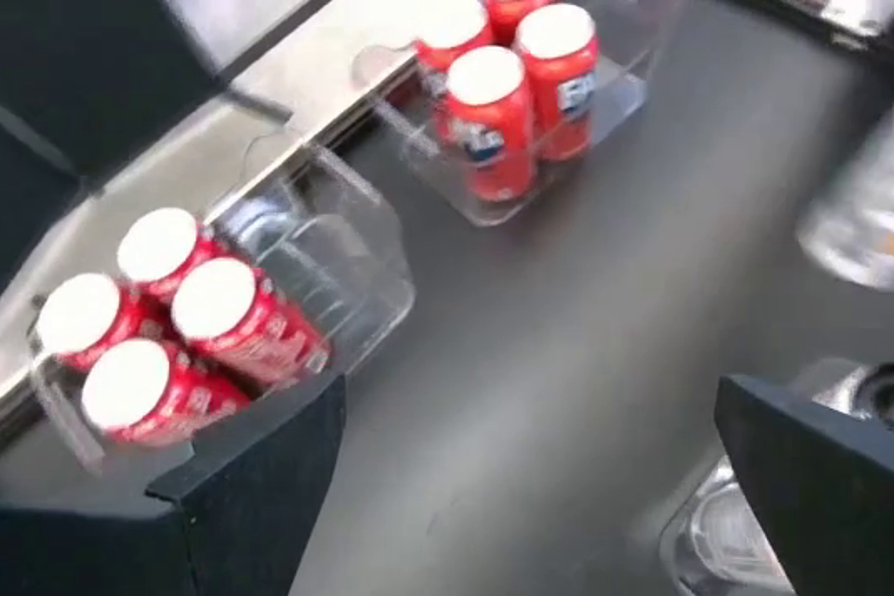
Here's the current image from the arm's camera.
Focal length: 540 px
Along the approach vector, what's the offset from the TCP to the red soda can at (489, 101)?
329 mm ahead.

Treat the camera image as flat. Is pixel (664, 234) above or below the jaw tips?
Pixel (664, 234) appears above the jaw tips in the camera image.

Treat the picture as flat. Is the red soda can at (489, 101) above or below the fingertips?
In the picture, the red soda can at (489, 101) is above the fingertips.

